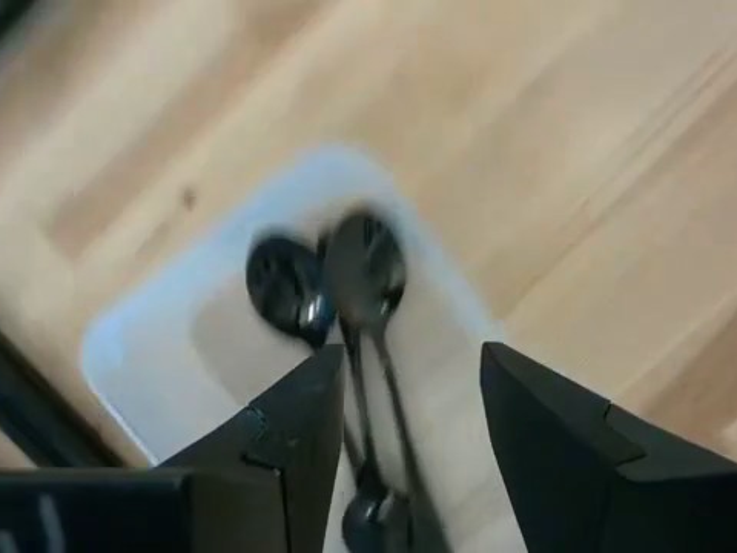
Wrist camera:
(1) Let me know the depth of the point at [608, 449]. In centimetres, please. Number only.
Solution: 6.2
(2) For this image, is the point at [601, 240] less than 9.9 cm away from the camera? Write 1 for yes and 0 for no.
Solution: 0
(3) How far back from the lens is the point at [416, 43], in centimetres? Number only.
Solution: 22.7
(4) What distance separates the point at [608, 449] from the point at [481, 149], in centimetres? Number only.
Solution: 18.6
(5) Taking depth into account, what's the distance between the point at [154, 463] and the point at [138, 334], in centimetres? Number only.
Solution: 6.5
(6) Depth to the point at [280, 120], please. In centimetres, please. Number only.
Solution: 23.3
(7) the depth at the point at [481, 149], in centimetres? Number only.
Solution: 22.8
